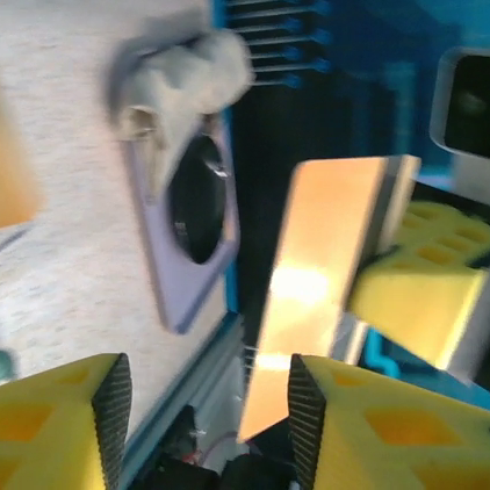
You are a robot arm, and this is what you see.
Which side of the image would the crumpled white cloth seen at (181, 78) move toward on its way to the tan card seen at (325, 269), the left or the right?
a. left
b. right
b.
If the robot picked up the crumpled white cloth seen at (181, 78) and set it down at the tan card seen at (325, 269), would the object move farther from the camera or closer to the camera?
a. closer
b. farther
a.
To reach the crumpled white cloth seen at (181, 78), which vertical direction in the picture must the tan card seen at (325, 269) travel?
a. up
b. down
a.
